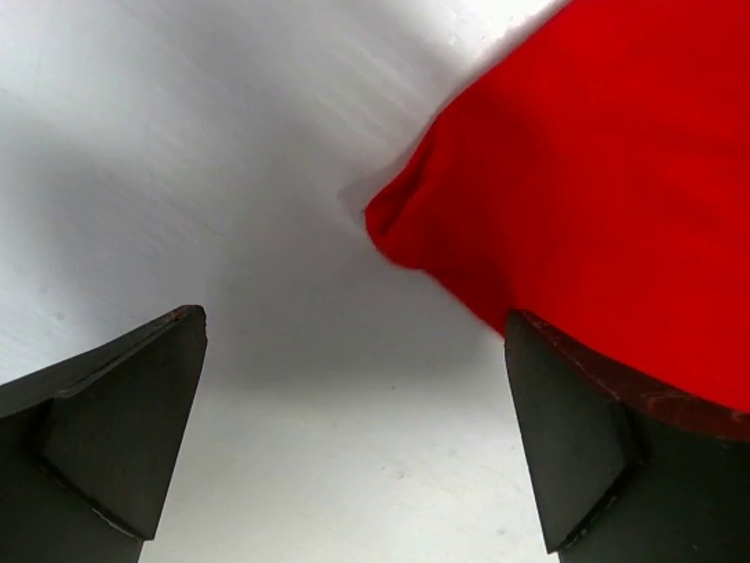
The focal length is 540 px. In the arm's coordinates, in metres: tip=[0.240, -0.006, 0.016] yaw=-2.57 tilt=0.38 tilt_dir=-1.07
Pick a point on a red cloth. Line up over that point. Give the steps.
Red cloth: pixel (619, 188)
Spot straight below the gripper: (352, 299)
Offset right in the picture ≈ 0.069 m
Offset up in the picture ≈ 0.035 m
Picture right, in the arm's axes = (cos(yaw), sin(yaw)) = (cos(-2.57), sin(-2.57)) = (-0.841, -0.541)
Picture up, in the arm's axes = (-sin(yaw), cos(yaw)) = (0.541, -0.841)
Move = offset right × picture right + offset up × picture up = 0.069 × (-0.841, -0.541) + 0.035 × (0.541, -0.841) = (-0.039, -0.067) m
Goal = tip + move = (0.240, -0.006) + (-0.039, -0.067) = (0.201, -0.073) m
Distance to move = √((-0.039)² + (-0.067)²) = 0.078 m
Lined up to begin with (within 0.02 m)? 0.078 ≥ 0.02, so no
